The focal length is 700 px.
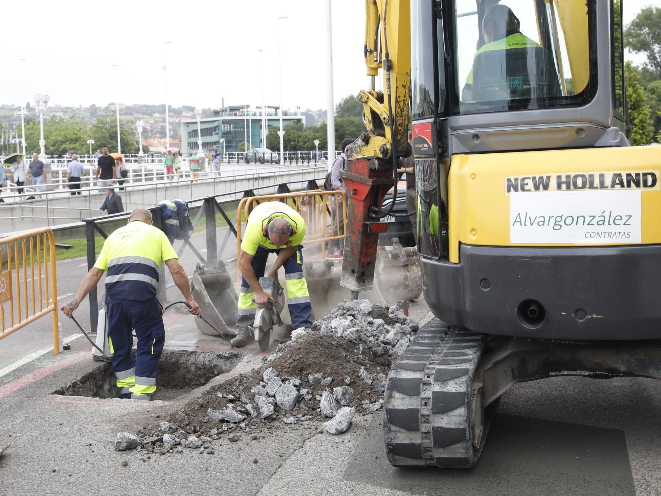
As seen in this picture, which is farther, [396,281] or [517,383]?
[396,281]

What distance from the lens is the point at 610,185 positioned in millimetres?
3785

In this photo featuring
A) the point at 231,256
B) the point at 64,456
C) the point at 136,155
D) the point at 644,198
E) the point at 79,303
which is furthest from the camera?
the point at 136,155

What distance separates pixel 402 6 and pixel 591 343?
320cm

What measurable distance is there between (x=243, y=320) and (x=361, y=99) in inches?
102

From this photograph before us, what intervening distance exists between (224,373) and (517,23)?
4186mm

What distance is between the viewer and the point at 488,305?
4.07m

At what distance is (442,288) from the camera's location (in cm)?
430

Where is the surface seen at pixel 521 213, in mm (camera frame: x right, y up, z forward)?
(1064, 192, 3934)

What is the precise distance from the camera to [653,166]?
3752mm

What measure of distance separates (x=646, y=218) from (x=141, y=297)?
4022mm

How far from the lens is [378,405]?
5.13 meters

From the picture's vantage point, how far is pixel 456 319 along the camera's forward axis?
426 centimetres

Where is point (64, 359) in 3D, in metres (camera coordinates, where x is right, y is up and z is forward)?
(-2.72, -1.13, 7.12)

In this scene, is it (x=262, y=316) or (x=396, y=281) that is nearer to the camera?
(x=262, y=316)

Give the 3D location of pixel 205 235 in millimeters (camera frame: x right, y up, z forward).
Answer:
(-1818, 178, 10196)

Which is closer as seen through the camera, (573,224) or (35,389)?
(573,224)

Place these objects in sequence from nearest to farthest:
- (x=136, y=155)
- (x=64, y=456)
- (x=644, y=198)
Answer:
1. (x=644, y=198)
2. (x=64, y=456)
3. (x=136, y=155)

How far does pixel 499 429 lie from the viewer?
4.77 meters

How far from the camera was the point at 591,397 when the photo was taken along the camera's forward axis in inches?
212

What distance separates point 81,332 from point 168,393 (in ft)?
6.76

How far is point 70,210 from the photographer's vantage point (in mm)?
21362

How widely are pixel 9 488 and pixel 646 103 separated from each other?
4626 cm
